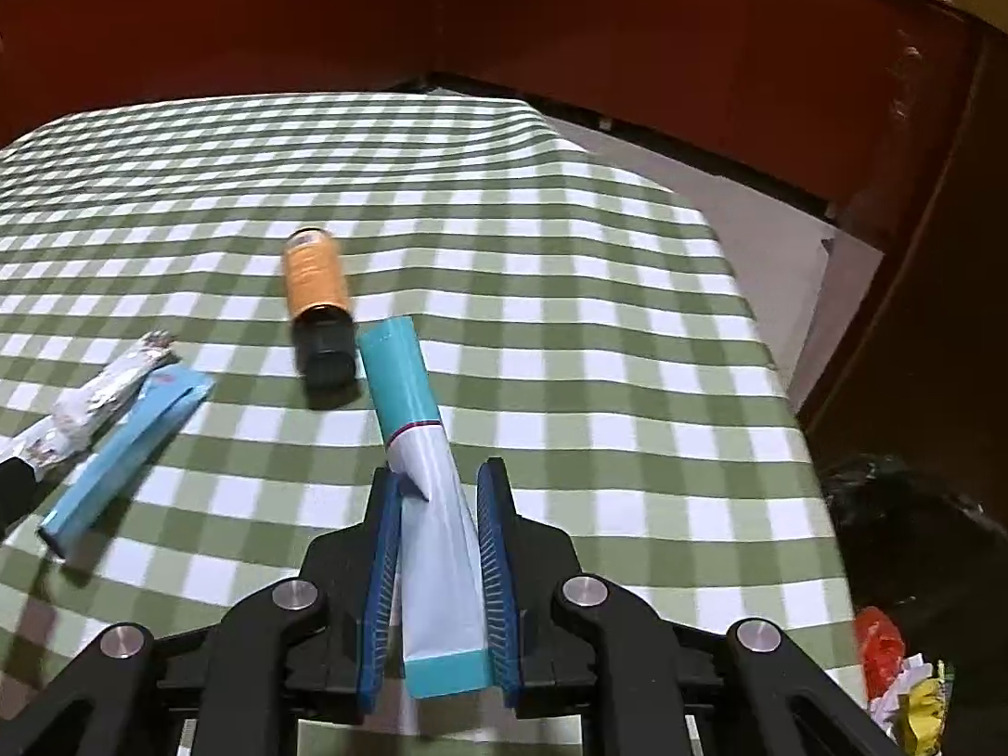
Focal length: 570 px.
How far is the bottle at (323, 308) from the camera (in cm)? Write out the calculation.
Real span ~ 2.1 cm
Edge pixels: (289, 313), (350, 305)
Span in the image = sqrt((350 - 289)**2 + (313 - 305)**2) = 62 px
Depth = focal length * real span / span in the image = 570 * 2.1 / 62 = 19.3 cm
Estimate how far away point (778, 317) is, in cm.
109.0
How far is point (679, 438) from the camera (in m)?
0.166
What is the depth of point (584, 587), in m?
0.075
